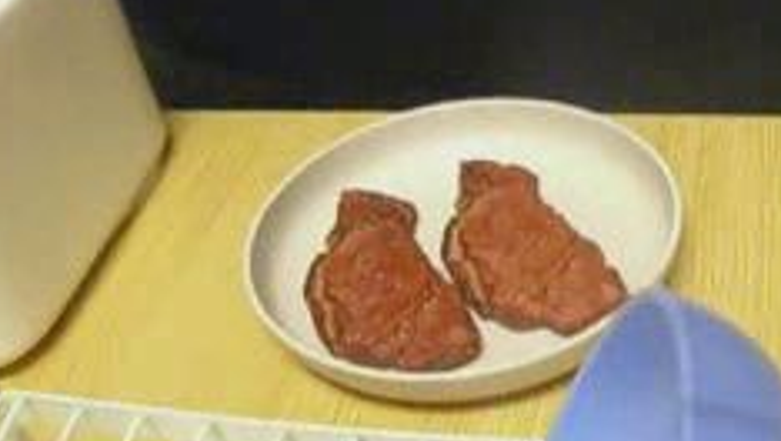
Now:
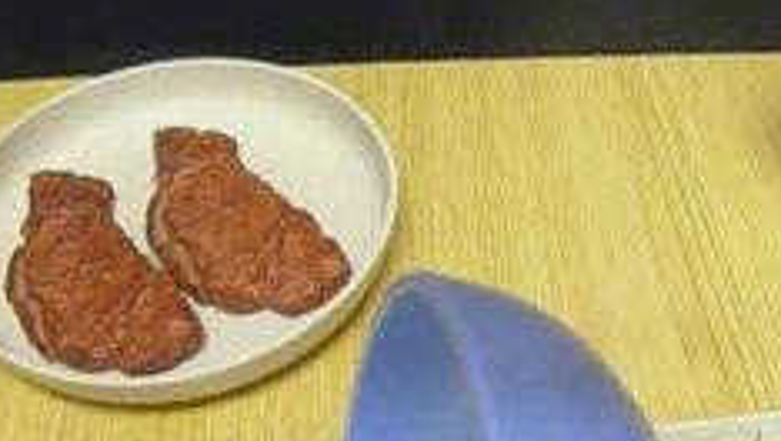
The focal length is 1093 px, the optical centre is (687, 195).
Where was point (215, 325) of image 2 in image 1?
[493, 337]
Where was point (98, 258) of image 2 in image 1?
[393, 269]
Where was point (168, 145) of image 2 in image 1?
[472, 175]
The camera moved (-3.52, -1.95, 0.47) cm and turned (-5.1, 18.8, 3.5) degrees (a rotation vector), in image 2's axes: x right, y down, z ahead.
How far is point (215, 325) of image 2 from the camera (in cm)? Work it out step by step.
Match in image 1: (493, 337)
Lens distortion: too large to triangulate
Depth by eye ≈ 39.3 cm
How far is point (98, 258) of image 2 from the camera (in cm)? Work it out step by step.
Match in image 1: (393, 269)
Lens distortion: too large to triangulate
Depth by eye ≈ 39.8 cm
